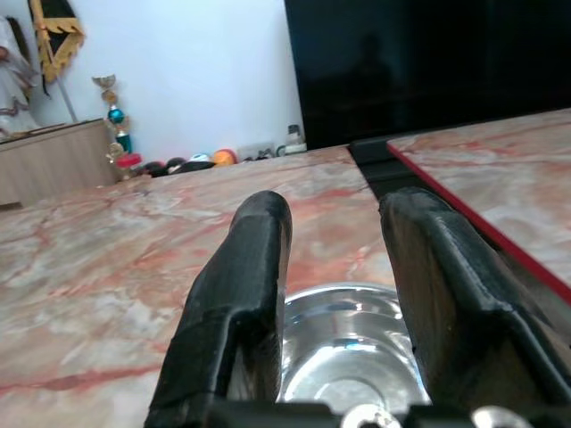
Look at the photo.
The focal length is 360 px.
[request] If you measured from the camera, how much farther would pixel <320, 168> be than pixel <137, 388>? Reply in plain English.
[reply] Around 59.2 centimetres, I think.
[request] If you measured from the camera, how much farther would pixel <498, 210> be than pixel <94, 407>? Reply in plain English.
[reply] Around 19.8 centimetres, I think.
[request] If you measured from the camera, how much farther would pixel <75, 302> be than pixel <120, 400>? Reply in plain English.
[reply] Around 16.3 centimetres, I think.
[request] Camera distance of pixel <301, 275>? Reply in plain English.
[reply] Pixel <301, 275> sits about 40.0 centimetres away.
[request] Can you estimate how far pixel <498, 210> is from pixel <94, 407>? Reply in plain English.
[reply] roughly 48.5 centimetres
